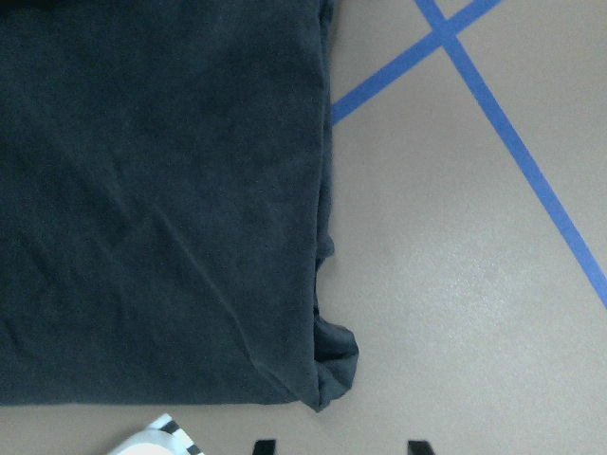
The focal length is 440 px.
### What distance separates the spot at (x=267, y=319) from the camera?
24.3 cm or so.

### what depth is the spot at (x=550, y=267) at
That's 27.5 cm.

### What's the camera's distance to the spot at (x=488, y=158)?
Maybe 26.6 cm.

### Where along the depth axis is the spot at (x=469, y=356), counting from the camera?
27.5 cm.

### distance from camera to the spot at (x=31, y=406)?
Estimated at 24.7 cm.

